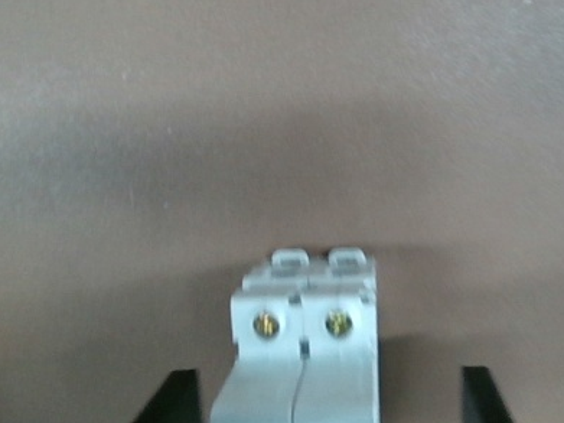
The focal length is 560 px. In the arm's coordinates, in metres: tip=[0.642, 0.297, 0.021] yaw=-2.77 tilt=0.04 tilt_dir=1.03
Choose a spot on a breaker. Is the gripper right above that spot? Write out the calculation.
Breaker: at (294, 416)
Going straight down, the gripper lands at: (330, 387)
Offset right in the picture ≈ -0.003 m
Offset up in the picture ≈ 0.017 m (as if seen from straight overhead; perspective puts the point's pixel below the landing spot)
Picture right, in the arm's axes = (cos(yaw), sin(yaw)) = (cos(-2.77), sin(-2.77)) = (-0.932, -0.363)
Picture up, in the arm's axes = (-sin(yaw), cos(yaw)) = (0.363, -0.932)
Move = offset right × picture right + offset up × picture up = -0.003 × (-0.932, -0.363) + 0.017 × (0.363, -0.932) = (0.009, -0.015) m
Goal = tip + move = (0.642, 0.297) + (0.009, -0.015) = (0.651, 0.282) m
Length of the move = √(0.009² + (-0.015)²) = 0.017 m
Lined up (within 0.02 m)? 0.017 < 0.02, so yes
